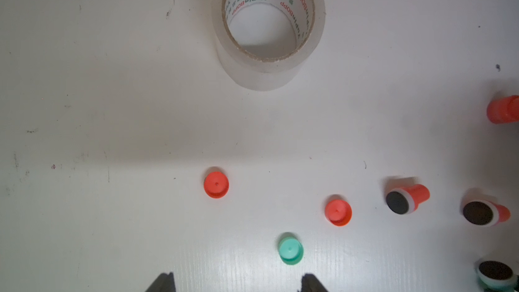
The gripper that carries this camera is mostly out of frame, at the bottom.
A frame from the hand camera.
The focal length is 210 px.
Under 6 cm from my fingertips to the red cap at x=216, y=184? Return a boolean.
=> False
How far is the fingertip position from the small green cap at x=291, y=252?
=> 146 mm.
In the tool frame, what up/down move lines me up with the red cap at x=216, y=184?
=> 27 mm down.
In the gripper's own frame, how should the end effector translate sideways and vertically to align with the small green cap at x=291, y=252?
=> 58 mm to the right; 90 mm down.
